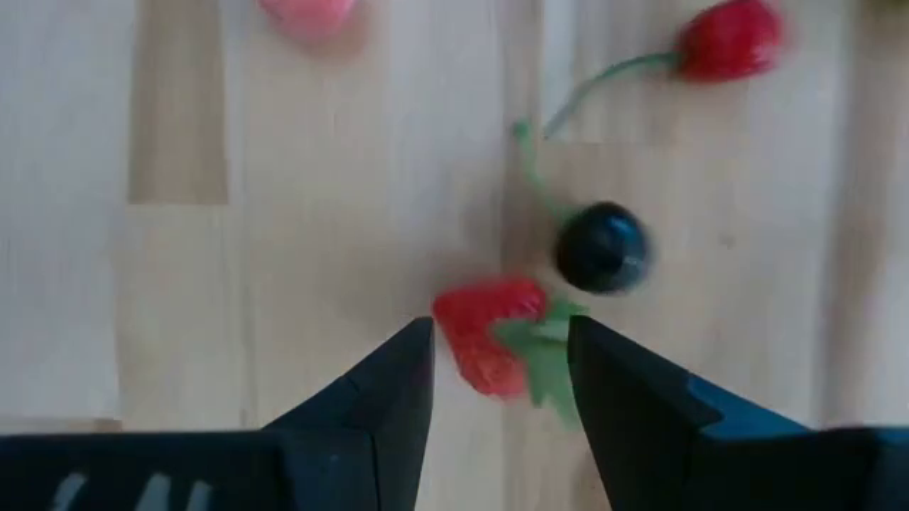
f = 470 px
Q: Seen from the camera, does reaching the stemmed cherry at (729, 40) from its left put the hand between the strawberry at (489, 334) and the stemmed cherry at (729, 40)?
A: Yes
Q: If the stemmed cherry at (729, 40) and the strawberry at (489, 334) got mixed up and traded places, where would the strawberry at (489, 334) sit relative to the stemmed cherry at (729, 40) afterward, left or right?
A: Right
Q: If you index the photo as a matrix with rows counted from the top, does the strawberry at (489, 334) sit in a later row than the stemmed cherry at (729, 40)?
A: Yes
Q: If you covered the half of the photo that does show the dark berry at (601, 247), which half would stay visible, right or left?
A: Left
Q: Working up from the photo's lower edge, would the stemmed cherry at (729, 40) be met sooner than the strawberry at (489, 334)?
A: No
